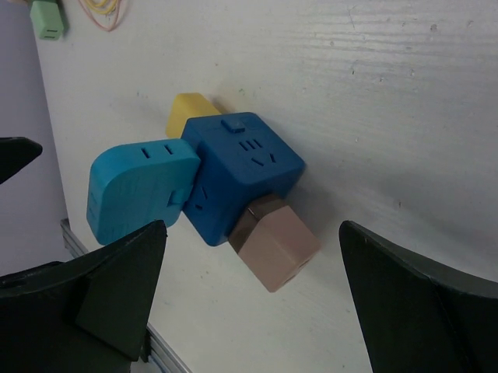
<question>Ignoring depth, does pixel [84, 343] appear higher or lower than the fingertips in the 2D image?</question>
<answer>lower</answer>
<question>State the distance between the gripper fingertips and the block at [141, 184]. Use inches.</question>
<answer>around 2 in</answer>
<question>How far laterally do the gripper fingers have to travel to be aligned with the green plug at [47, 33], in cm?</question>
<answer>left 27 cm</answer>
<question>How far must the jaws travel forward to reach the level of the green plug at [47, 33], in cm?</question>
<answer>around 34 cm</answer>
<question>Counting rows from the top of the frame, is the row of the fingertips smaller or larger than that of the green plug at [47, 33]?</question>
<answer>larger</answer>
